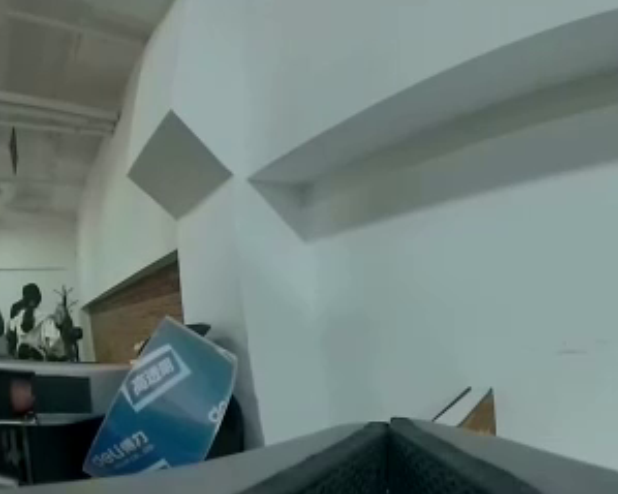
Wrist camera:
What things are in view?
Blue deli package, white walls, dark gripper, desk, wooden panel
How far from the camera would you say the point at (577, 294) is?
349 mm
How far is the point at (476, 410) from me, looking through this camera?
392 mm
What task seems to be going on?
No clear task; the gripper looks idle
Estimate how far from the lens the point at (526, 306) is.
410 mm
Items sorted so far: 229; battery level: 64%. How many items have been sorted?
229 items have been sorted so far.
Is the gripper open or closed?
It looks closed
